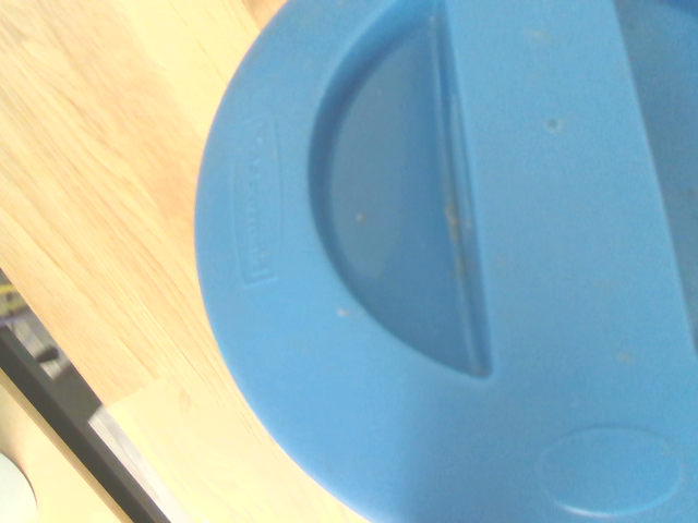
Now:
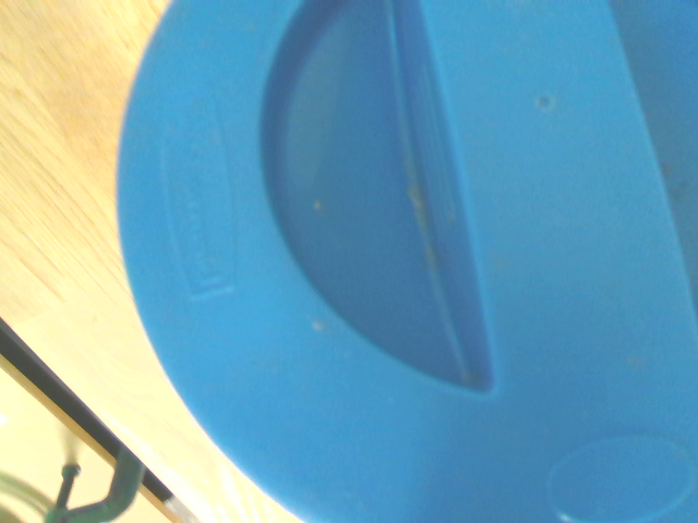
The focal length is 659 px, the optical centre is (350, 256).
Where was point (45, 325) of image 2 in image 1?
[137, 404]
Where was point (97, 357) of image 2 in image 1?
[183, 439]
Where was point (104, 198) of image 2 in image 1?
[194, 273]
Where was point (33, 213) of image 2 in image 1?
[133, 290]
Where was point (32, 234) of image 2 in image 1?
[131, 311]
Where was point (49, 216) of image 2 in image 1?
[147, 292]
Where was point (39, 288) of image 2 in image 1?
[134, 365]
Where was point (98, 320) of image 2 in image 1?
[185, 398]
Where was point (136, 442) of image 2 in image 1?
out of view
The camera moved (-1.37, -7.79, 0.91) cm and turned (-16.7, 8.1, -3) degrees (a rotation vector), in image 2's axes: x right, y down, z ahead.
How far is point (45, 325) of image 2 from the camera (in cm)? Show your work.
Match in image 1: (137, 404)
Lens distortion: small
Corrected for the turn = (137, 404) rotated by (16.7, -8.1, 3) degrees = (31, 198)
Parallax in y = 198 - 325 = -127 px
Pixels from centre = 198 - 256 = -58 px
Depth = (focal length * move down - pixels from centre * move ahead) / parallax = (659 * (-7.79) - (-58) * 0.91) / (-127) = (-5133.61 - (-52.78)) / (-127) = -5080.83 / (-127) = 40.0 cm
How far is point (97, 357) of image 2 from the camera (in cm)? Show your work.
Match in image 1: (183, 439)
Lens distortion: small
Corrected for the turn = (183, 439) rotated by (16.7, -8.1, 3) degrees = (82, 235)
Parallax in y = 235 - 357 = -122 px
Pixels from centre = 235 - 256 = -21 px
Depth = (focal length * move down - pixels from centre * move ahead) / parallax = (659 * (-7.79) - (-21) * 0.91) / (-122) = (-5133.61 - (-19.11)) / (-122) = -5114.5 / (-122) = 41.9 cm
